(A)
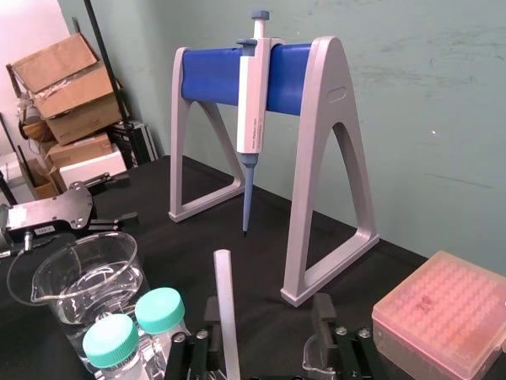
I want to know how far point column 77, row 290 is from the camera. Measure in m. Approximately 0.324 m.
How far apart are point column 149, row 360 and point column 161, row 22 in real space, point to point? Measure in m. Looks like 1.256 m.
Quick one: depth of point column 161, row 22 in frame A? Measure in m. Depth: 1.217 m.
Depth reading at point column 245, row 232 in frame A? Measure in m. 0.408 m.
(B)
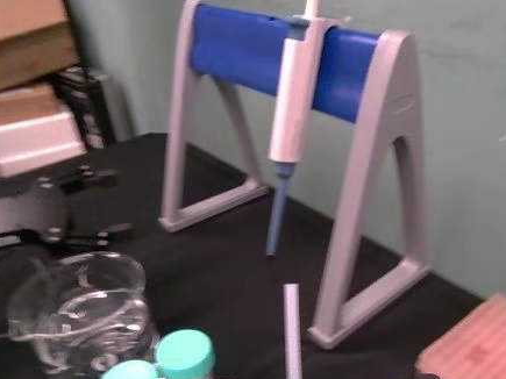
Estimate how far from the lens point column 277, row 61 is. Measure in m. Roughly 0.434 m from the viewpoint.
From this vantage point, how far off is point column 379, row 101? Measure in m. Point column 379, row 101 sits about 0.339 m away.
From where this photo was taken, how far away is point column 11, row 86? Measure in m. Close to 1.716 m.
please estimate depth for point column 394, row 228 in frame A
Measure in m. Point column 394, row 228 in frame A sits about 0.776 m away.
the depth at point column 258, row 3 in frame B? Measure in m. Looks like 0.981 m.
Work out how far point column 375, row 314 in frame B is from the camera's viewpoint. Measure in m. Approximately 0.449 m.
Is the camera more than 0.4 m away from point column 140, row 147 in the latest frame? yes
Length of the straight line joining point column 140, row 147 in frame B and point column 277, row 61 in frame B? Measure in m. Close to 0.488 m.
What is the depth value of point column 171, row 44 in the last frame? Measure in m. Close to 1.329 m.
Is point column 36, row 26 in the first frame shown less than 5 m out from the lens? yes
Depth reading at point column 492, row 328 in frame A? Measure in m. Roughly 0.261 m.
